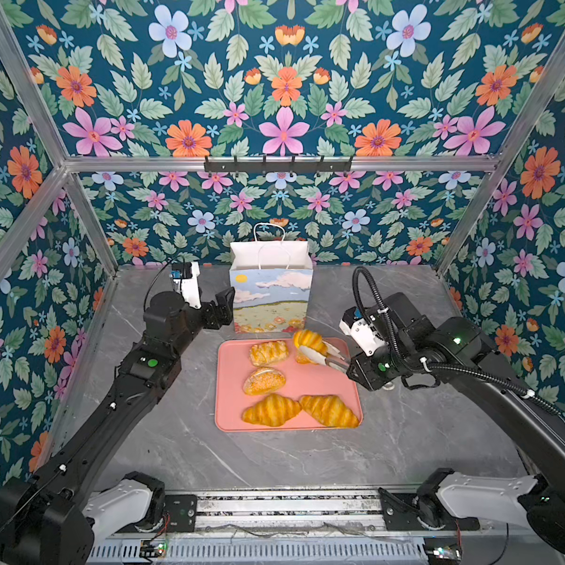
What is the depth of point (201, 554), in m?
0.716
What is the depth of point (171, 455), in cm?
84.5
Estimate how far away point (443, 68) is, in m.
0.783
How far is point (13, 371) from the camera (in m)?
0.807
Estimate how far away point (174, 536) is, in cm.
73.1
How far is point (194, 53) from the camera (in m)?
0.755
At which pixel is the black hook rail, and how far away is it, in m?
(264, 165), 0.940 m
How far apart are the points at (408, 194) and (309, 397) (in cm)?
67.4
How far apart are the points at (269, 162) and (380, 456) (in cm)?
80.7
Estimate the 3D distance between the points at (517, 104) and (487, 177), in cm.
18.4
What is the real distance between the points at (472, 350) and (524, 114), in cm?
74.6
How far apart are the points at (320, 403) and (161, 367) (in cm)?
46.8
